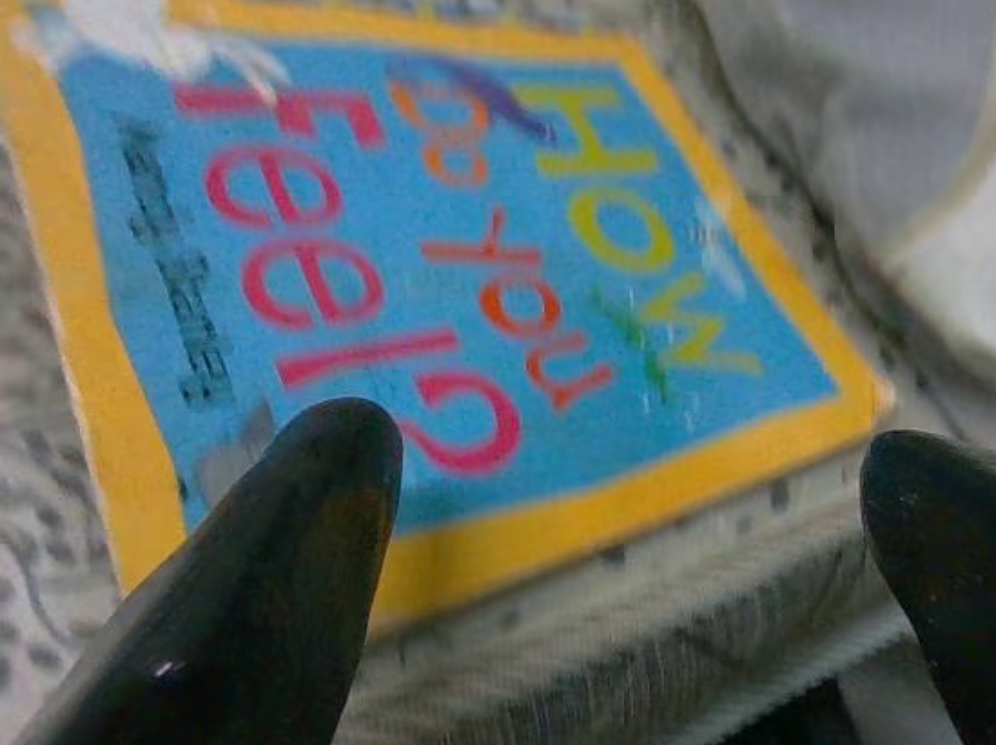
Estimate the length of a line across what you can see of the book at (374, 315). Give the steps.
Real span ~ 19.4 cm
Endpoints: (46, 278), (873, 373)
Apparent span = sqrt((873 - 46)**2 + (373 - 278)**2) = 832 px
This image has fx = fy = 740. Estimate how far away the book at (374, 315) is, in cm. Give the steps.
Distance = focal length * real span / apparent span = 740 * 19.4 / 832 = 17.3 cm
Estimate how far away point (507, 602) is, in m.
0.138
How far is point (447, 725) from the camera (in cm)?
12.6
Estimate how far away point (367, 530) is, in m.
0.089
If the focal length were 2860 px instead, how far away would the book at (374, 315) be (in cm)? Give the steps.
Distance = focal length * real span / apparent span = 2860 * 19.4 / 832 = 66.7 cm
